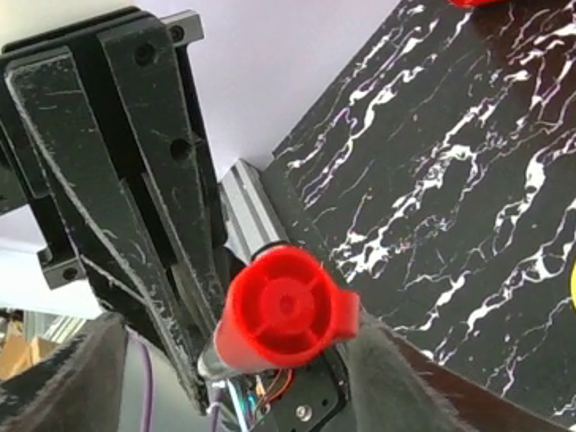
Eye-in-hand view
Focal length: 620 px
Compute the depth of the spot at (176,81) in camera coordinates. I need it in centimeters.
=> Close to 20.0cm.
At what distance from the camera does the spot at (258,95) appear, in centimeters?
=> That's 77.2cm.
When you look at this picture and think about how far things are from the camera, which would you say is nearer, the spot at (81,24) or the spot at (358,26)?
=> The spot at (81,24) is the nearer one.
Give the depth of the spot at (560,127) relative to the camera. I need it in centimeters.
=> The camera is 48.3cm from the spot at (560,127).
